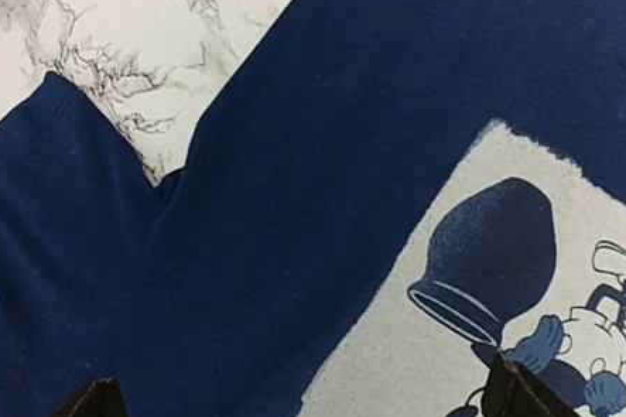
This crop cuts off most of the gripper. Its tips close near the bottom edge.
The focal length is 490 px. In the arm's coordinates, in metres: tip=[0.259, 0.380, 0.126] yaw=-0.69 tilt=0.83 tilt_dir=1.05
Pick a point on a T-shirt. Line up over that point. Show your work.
T-shirt: pixel (475, 151)
Going straight down, the gripper lands at: (338, 372)
Offset right in the image ≈ 0.068 m
Offset up in the image ≈ 0.096 m
Image right, in the arm's axes = (cos(yaw), sin(yaw)) = (cos(-0.69), sin(-0.69)) = (0.771, -0.637)
Image up, in the arm's axes = (-sin(yaw), cos(yaw)) = (0.637, 0.771)
Move = offset right × image right + offset up × image up = 0.068 × (0.771, -0.637) + 0.096 × (0.637, 0.771) = (0.114, 0.031) m
Target = tip + move = (0.259, 0.380) + (0.114, 0.031) = (0.373, 0.411) m
Distance to move = √(0.114² + 0.031²) = 0.118 m
Lined up to begin with (within 0.02 m)? 0.118 ≥ 0.02, so no
